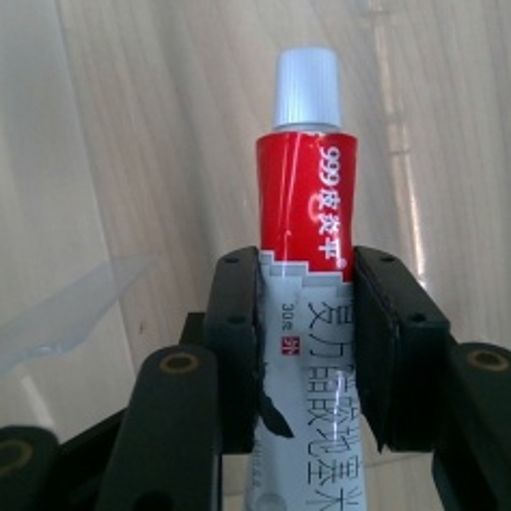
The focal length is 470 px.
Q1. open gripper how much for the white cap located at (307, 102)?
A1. 1.1 centimetres

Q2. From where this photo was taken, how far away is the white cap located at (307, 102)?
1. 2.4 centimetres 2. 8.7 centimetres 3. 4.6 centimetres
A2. 2

